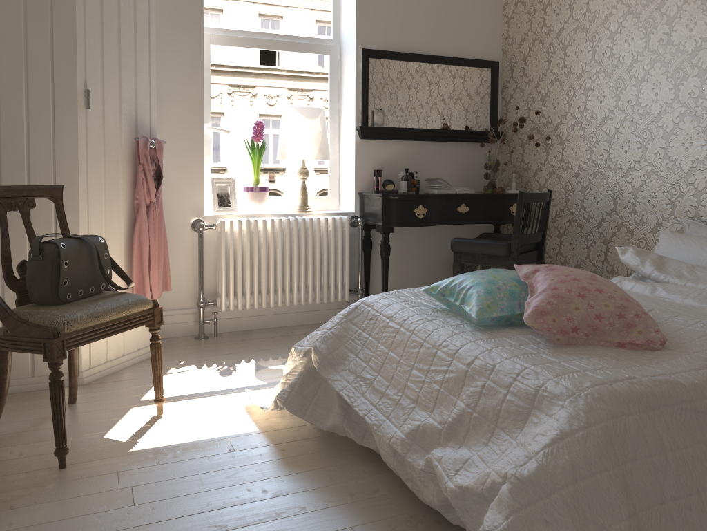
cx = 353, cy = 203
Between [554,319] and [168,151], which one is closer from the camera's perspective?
[554,319]

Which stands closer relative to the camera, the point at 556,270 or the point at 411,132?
the point at 556,270

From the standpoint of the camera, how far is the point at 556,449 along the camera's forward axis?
114 centimetres

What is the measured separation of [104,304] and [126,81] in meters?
1.24

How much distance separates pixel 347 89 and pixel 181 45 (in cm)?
109

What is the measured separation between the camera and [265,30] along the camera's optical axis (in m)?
3.91

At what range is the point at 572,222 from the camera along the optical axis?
3.70 metres

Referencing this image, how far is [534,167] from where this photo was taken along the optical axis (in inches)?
158

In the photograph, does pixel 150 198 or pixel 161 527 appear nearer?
pixel 161 527

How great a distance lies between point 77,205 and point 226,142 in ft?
4.19

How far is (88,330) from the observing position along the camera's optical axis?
2044 mm

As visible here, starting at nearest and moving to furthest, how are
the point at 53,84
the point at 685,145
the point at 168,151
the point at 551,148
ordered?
the point at 53,84, the point at 685,145, the point at 168,151, the point at 551,148

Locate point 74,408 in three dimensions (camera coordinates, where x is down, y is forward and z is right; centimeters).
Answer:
(82, 244, -112)

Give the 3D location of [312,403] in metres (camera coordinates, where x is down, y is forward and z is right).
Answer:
(0.69, 2.10, -0.14)

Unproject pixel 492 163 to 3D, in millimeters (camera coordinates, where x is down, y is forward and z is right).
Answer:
(-266, 4001, 914)

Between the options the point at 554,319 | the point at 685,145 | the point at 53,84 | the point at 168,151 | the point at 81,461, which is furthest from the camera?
the point at 168,151

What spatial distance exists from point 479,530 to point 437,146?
10.5ft

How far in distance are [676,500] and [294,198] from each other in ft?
10.1

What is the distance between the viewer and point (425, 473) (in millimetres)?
1497

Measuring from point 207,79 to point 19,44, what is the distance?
4.24 ft

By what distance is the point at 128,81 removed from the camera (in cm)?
294

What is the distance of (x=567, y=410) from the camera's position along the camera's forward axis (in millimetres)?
1217

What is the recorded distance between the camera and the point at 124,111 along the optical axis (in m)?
2.92
